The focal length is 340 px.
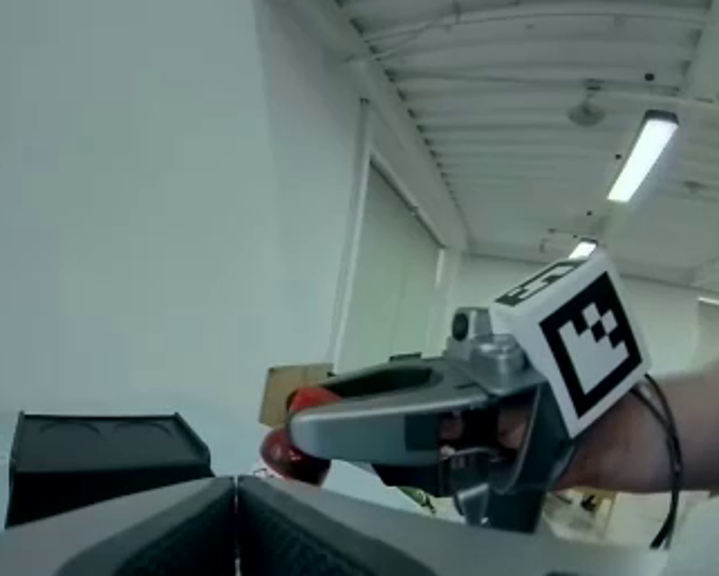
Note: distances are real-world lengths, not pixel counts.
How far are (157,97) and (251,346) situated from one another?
955 mm

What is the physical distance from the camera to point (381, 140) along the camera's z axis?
237.6 centimetres

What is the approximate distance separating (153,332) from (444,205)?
330.2 cm

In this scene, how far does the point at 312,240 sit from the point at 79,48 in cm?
120.7

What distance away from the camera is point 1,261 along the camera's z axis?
0.461 meters

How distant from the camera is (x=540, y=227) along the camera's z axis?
12.739 ft

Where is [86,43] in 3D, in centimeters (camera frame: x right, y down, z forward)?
(-62.9, -66.4, 57.6)

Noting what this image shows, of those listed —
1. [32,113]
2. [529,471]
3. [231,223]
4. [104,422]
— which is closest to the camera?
[529,471]

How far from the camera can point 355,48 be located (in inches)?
65.15

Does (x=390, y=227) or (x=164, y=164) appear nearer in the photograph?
(x=164, y=164)

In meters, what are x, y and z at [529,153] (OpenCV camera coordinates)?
(1.344, -1.015, 2.607)

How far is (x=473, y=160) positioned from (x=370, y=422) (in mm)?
3094

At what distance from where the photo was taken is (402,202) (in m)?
3.103

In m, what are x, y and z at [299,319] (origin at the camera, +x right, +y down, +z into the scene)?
(-0.278, 0.147, 1.578)

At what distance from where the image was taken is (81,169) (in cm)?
62.1

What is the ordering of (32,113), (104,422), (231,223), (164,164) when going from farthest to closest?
(231,223), (164,164), (32,113), (104,422)

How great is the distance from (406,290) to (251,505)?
11.066ft

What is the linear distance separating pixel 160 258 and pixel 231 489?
3.122 ft

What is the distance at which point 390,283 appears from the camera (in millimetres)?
3045

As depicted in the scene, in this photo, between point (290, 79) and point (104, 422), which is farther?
point (290, 79)

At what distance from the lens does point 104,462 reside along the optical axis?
10.66 inches

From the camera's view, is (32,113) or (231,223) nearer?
(32,113)

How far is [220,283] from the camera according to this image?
3.607 feet
